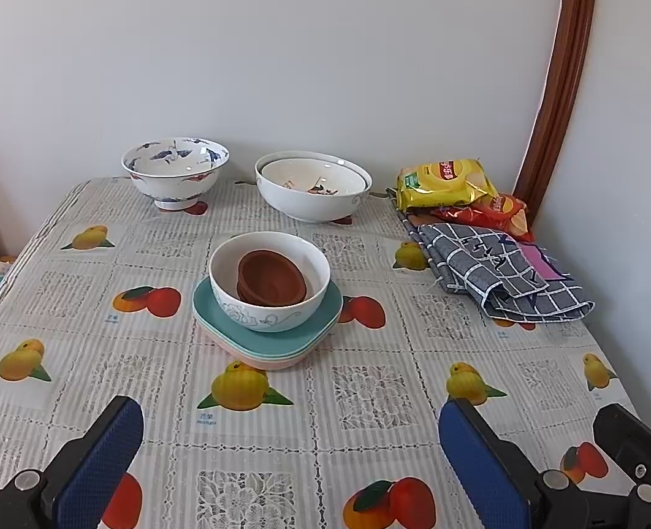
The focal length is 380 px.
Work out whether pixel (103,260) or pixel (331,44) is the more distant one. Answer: Pixel (331,44)
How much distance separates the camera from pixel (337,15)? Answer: 57.7 centimeters
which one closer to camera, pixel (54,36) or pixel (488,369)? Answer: Pixel (488,369)
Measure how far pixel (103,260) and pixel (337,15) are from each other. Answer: 56.9 centimeters
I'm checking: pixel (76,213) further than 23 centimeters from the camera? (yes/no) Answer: Yes
